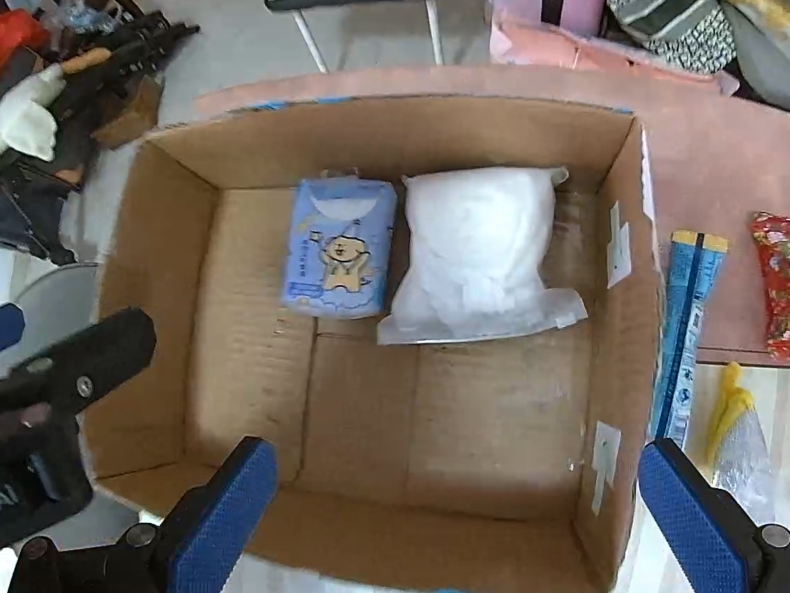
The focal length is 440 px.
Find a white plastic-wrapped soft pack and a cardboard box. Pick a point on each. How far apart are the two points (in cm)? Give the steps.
White plastic-wrapped soft pack: at (481, 226), depth ~ 24.1 cm
Cardboard box: at (457, 470), depth ~ 28.0 cm
Difference in the image plane ~ 15.4 cm
Depth difference = 28.0 - 24.1 = 3.9 cm
Total distance = sqrt(difference in the image plane**2 + depth difference**2) = sqrt(15.4**2 + 3.9**2) = 15.9 cm
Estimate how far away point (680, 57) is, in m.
0.67
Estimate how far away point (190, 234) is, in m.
0.30
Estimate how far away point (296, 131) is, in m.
0.24
